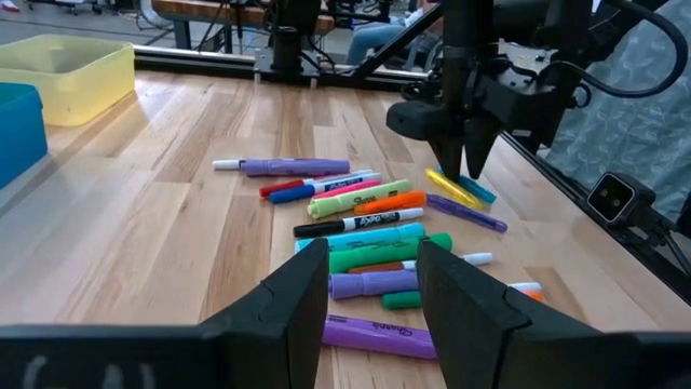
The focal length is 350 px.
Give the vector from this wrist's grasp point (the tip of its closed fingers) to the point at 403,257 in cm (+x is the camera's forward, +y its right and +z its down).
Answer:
(19.4, 3.8, 3.2)

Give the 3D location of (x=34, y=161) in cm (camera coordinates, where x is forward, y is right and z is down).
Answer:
(36.5, -33.1, -3.9)

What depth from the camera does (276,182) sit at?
394 mm

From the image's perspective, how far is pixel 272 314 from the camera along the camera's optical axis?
61 millimetres

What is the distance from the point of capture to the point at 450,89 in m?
0.39

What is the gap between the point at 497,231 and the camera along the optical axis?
366 millimetres

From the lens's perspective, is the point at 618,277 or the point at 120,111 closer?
the point at 618,277

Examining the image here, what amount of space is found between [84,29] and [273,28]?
414.2cm

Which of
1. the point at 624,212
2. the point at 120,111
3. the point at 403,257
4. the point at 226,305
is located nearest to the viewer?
the point at 226,305

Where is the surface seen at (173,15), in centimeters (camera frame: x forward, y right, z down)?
(163.3, -82.2, -85.9)

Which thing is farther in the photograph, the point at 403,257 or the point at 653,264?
the point at 653,264

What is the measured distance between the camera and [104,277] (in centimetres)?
25.9

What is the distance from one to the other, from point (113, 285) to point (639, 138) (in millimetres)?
2963

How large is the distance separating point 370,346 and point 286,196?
0.601 ft

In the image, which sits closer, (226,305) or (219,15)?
(226,305)

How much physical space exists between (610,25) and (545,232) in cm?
62.4

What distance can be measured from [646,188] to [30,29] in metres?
4.89

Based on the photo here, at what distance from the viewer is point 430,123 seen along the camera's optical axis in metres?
0.36

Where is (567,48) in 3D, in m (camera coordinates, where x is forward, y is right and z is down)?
(0.311, 0.197, -0.135)

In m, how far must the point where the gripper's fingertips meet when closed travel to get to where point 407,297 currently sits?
0.17

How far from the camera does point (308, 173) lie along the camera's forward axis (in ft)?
1.36

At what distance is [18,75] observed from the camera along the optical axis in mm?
394

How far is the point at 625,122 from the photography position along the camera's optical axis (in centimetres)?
238.1

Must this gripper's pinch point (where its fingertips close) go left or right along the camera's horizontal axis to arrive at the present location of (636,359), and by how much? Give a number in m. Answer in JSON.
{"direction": "right", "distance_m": 0.021}

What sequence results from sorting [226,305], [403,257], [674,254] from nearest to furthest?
[226,305] → [403,257] → [674,254]

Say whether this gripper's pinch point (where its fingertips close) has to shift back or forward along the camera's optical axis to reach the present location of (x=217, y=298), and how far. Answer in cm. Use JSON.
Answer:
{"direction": "forward", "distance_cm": 14.6}

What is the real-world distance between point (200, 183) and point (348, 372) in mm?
256
